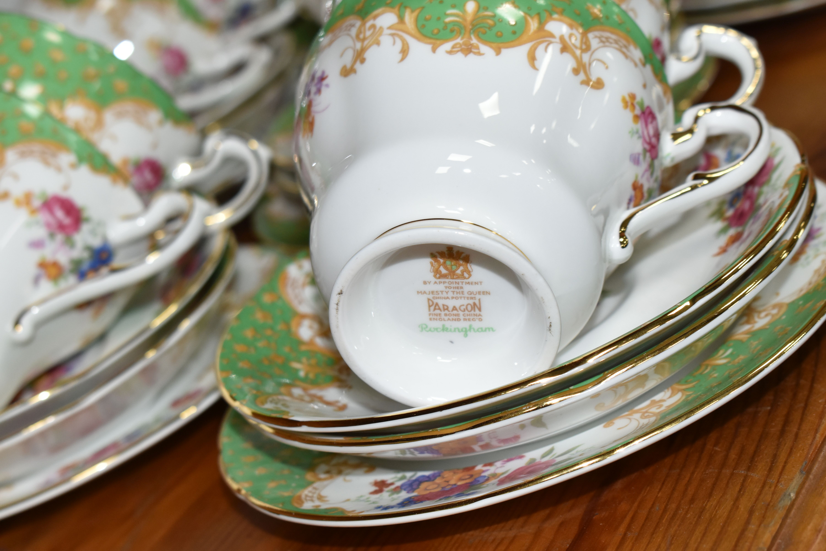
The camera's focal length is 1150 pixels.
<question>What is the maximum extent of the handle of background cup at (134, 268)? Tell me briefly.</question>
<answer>2.3in, roughly.</answer>
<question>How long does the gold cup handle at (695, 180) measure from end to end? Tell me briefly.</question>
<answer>1.7in end to end.</answer>
